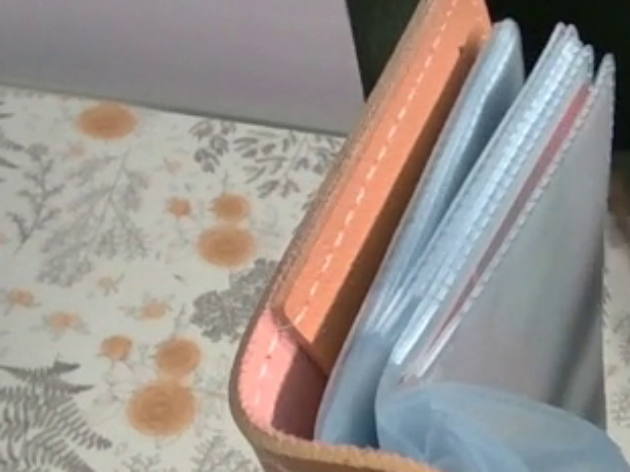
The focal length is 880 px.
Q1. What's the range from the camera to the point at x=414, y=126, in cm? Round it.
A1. 10

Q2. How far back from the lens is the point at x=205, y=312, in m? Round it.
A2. 0.60

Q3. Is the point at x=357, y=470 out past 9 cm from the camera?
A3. no

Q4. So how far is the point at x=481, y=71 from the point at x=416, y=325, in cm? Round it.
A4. 3

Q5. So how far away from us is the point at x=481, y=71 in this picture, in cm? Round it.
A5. 10

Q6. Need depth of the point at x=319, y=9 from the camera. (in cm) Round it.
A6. 76

